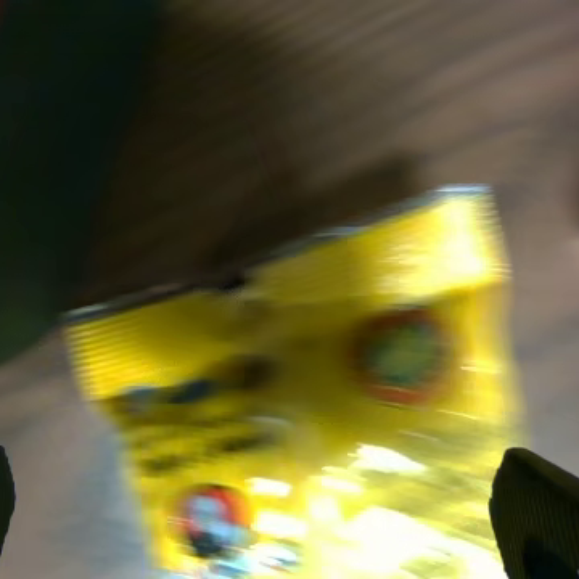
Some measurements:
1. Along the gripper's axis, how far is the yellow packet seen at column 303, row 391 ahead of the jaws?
3.2 cm or so.
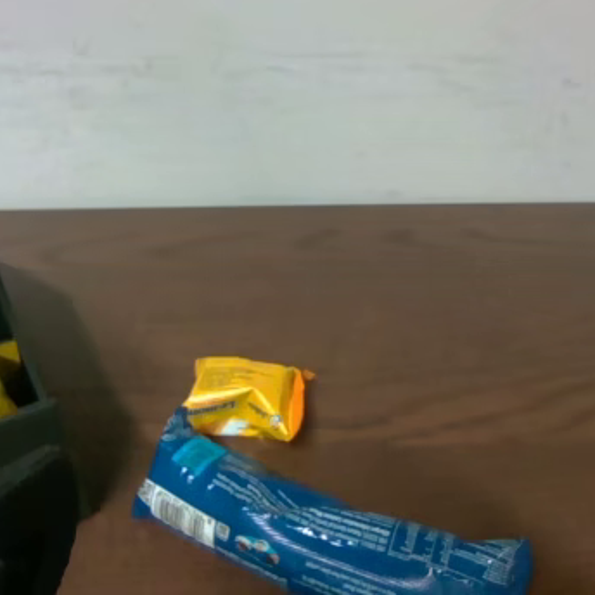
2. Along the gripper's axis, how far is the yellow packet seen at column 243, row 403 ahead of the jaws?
18.2 cm or so.
